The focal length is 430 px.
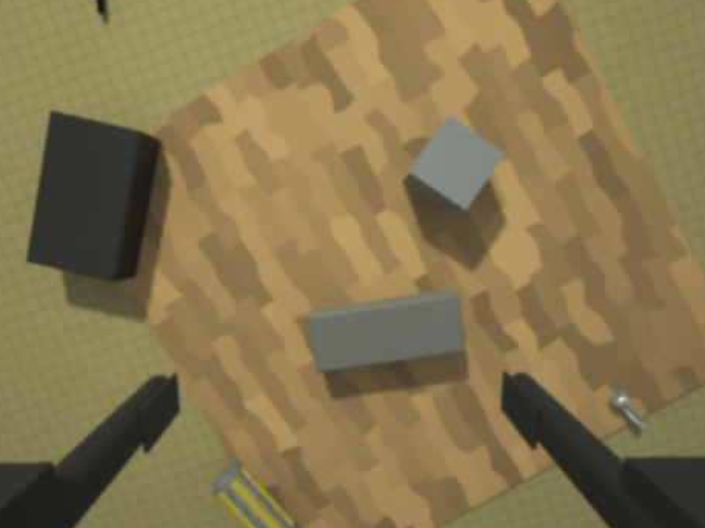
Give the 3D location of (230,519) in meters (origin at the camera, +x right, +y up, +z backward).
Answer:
(-0.076, -0.159, -0.265)

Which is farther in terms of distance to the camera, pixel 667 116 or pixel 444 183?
pixel 667 116

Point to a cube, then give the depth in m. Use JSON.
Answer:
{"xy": [453, 167], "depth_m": 0.215}

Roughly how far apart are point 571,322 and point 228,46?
25.2cm

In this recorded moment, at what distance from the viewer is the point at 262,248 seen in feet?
0.82

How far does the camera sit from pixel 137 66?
0.806 ft

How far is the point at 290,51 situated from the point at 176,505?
279 millimetres

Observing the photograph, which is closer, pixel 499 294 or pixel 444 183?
pixel 444 183

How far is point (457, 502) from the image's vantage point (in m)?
0.26

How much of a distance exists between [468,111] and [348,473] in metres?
0.22

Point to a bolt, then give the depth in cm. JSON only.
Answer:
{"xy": [627, 408], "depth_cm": 25.2}

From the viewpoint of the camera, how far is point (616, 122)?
248 mm

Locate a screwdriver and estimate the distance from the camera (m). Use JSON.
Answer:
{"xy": [259, 514], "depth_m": 0.241}

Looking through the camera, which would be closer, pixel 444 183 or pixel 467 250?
pixel 444 183

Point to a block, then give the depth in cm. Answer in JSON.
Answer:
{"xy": [387, 330], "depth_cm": 23.3}

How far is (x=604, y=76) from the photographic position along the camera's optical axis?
0.25m

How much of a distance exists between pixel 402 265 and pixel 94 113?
196mm

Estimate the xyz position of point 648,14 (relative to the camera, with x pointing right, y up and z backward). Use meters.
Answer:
(0.164, 0.138, -0.246)

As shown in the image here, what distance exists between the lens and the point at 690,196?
9.97 inches

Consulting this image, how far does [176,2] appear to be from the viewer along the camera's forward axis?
243 mm

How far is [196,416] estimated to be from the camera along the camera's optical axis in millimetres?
260
